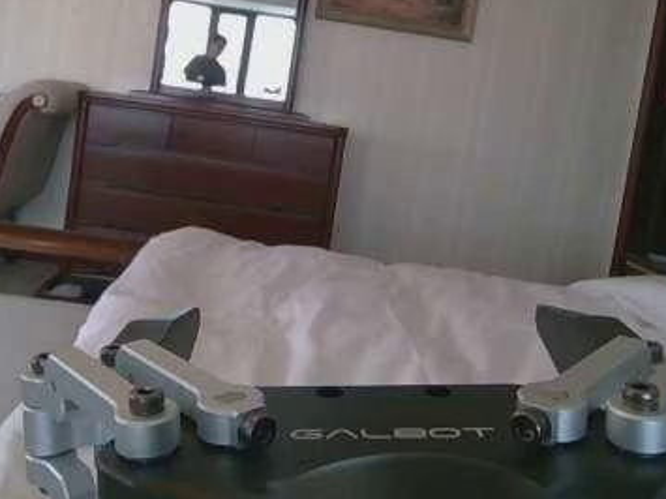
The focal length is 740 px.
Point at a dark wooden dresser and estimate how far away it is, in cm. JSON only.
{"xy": [162, 162], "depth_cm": 320.0}
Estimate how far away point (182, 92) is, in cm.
363.6
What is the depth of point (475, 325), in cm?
130.6
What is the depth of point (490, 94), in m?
3.832
